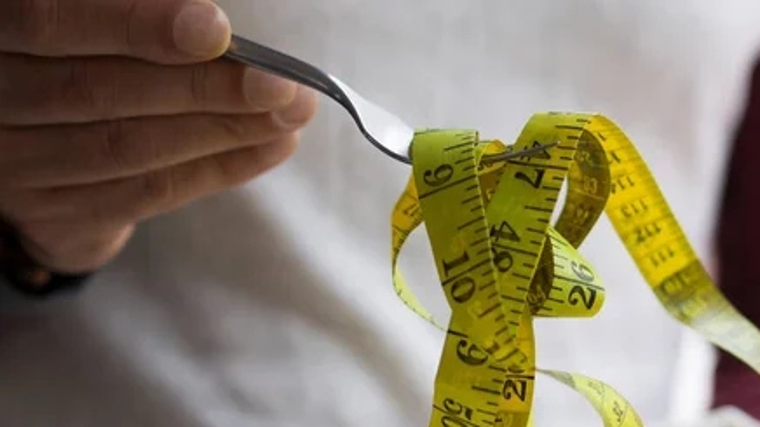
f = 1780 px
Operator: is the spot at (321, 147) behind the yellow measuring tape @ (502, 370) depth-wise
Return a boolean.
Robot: True
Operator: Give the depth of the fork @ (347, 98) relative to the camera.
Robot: Estimated at 55.4 centimetres.
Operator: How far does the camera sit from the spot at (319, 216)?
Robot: About 81.3 centimetres from the camera.
